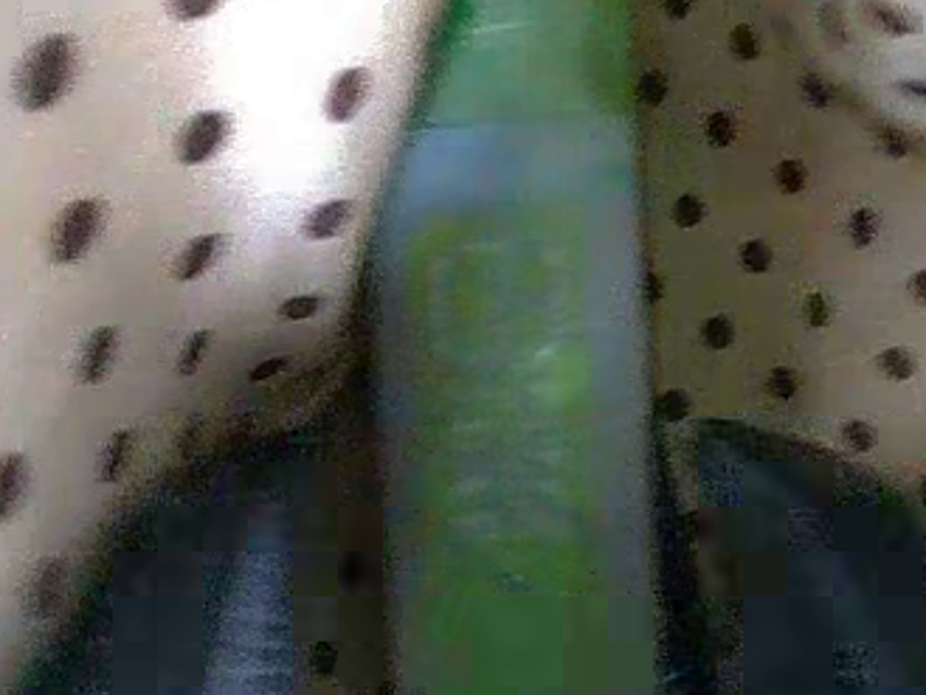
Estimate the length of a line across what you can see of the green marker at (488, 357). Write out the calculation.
Real size: about 2.2 cm
Edges: (377, 362), (641, 352)
Size in the image = sqrt((641 - 377)^2 + (362 - 352)^2) = 264 px
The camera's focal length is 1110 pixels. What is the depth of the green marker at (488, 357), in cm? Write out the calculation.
Depth = focal length * real size / size in the image = 1110 * 2.2 / 264 = 9.2 cm
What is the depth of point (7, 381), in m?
0.065
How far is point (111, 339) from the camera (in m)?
0.073
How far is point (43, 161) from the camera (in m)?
0.062
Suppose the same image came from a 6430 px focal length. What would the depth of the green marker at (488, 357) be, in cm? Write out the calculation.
Depth = focal length * real size / size in the image = 6430 * 2.2 / 264 = 53.6 cm
